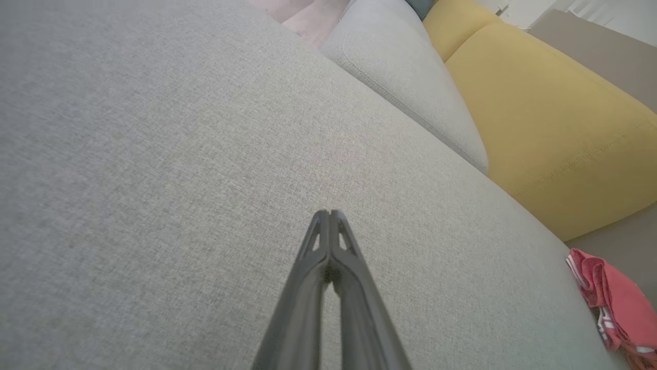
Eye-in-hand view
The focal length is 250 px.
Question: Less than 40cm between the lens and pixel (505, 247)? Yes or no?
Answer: yes

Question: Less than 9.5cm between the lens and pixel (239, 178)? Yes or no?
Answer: no

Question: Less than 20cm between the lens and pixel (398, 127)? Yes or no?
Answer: no

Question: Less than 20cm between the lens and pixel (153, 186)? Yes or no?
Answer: yes

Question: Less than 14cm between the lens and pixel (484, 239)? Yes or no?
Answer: no

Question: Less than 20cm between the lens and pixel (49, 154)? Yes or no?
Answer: yes

